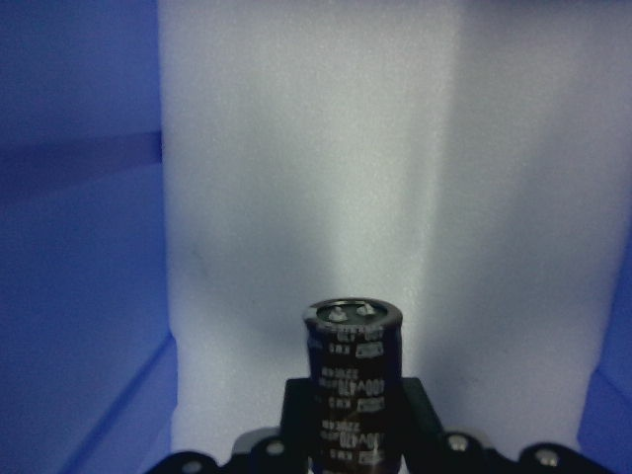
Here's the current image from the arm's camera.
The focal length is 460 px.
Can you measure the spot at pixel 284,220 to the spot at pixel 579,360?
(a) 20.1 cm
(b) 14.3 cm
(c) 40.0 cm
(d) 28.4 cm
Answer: b
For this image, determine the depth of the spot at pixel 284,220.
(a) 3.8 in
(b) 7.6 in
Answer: b
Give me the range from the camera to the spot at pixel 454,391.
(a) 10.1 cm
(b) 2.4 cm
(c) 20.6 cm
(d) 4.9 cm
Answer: c
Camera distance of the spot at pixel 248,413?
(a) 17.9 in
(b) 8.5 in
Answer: b
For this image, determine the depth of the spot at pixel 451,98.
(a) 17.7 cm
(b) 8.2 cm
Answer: a
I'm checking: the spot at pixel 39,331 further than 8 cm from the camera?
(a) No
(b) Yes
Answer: b
